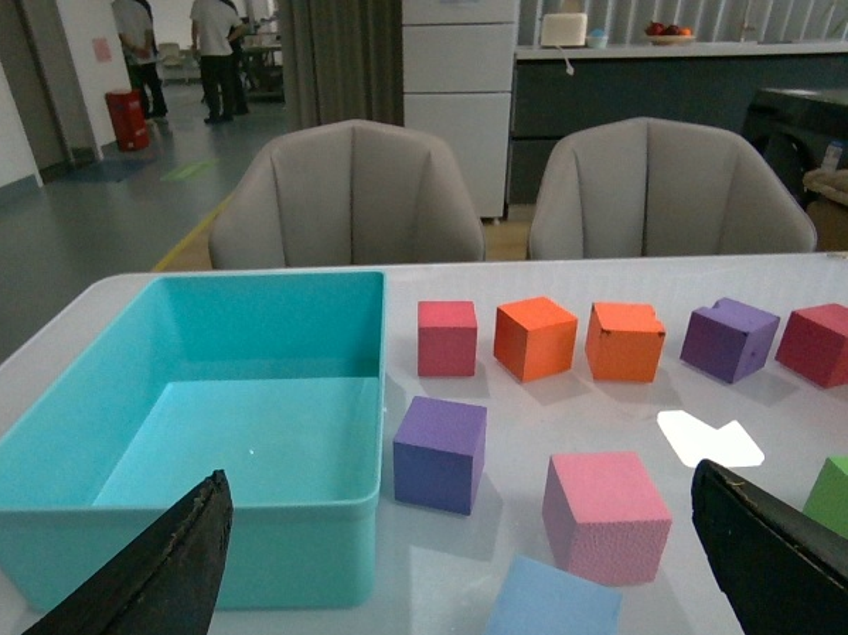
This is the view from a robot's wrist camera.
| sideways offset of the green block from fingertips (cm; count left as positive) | -28.8 |
